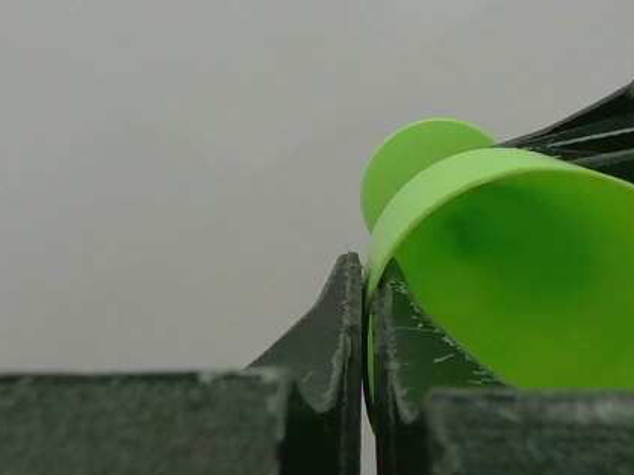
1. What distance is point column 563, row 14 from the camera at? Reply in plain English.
Point column 563, row 14 sits 0.53 metres from the camera.
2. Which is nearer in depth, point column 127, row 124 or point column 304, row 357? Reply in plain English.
Of point column 127, row 124 and point column 304, row 357, the lower depth value goes to point column 304, row 357.
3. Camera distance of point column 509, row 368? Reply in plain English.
Measured from the camera, point column 509, row 368 is 0.17 metres away.
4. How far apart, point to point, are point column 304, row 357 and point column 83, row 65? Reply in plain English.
The real-world distance between point column 304, row 357 and point column 83, row 65 is approximately 0.49 metres.
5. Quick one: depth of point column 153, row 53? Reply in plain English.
From the look of it, point column 153, row 53 is 0.50 metres from the camera.
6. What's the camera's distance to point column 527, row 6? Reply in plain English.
The depth of point column 527, row 6 is 0.52 metres.
